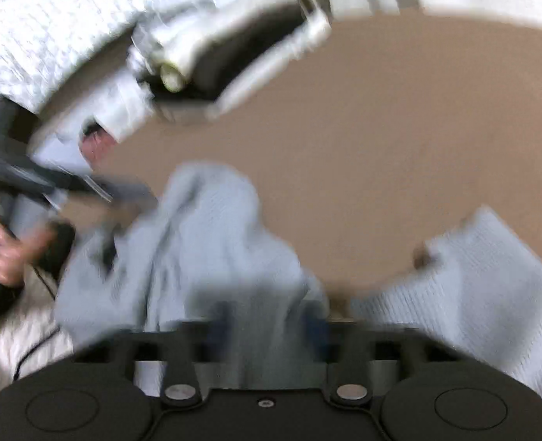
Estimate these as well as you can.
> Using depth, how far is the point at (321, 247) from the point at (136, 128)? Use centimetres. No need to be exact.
79 centimetres
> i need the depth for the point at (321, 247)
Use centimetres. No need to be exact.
22 centimetres
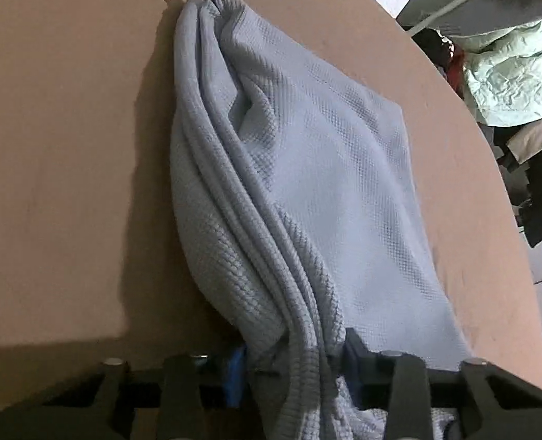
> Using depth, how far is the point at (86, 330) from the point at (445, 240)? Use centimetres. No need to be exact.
33 centimetres
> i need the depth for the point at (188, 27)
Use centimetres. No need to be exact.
19 centimetres
